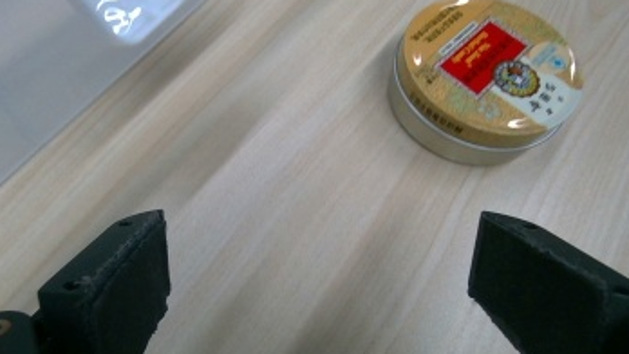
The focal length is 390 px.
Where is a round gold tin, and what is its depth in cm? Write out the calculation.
Pixel: (487, 83)
Edges: (402, 42), (562, 122)
Size in the image = sqrt((562 - 402)**2 + (122 - 42)**2) = 179 px
Actual size ~ 6.5 cm
Depth = focal length * actual size / size in the image = 390 * 6.5 / 179 = 14.2 cm
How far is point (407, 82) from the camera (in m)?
0.149
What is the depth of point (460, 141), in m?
0.146
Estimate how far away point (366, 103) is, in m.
0.168
